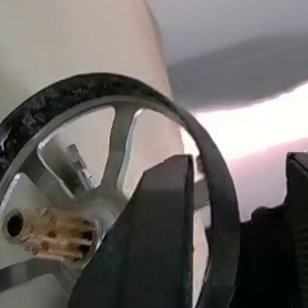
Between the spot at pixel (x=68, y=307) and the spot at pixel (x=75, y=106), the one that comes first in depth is the spot at pixel (x=68, y=307).
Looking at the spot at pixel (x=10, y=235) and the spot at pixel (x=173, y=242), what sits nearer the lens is the spot at pixel (x=173, y=242).
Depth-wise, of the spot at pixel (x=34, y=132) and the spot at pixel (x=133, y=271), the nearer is the spot at pixel (x=133, y=271).
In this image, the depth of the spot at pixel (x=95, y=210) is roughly 13.6 centimeters.
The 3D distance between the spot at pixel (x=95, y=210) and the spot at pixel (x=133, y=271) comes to 7.0 centimeters.
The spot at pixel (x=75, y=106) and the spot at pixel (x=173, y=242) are 6.9 centimeters apart.
